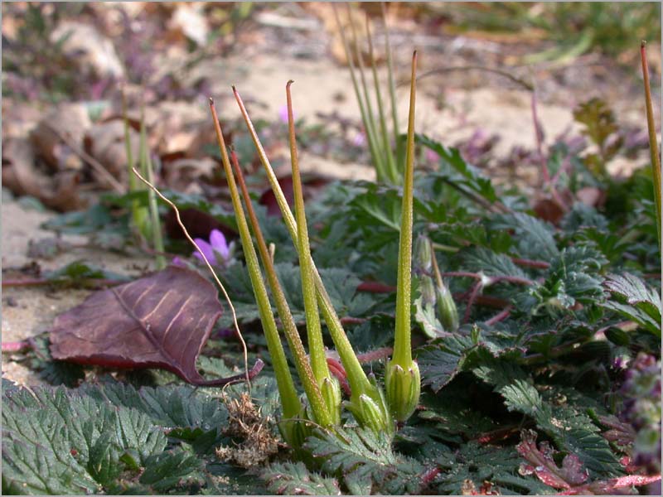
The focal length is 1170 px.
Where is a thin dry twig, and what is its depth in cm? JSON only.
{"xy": [210, 268], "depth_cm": 13.2}
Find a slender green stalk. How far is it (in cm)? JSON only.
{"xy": [402, 345], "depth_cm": 12.5}
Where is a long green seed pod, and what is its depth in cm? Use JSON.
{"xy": [322, 296], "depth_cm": 12.7}
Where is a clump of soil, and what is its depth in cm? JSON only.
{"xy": [247, 434], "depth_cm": 13.2}
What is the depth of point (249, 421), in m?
0.13
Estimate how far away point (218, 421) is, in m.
0.14
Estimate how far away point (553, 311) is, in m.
0.15
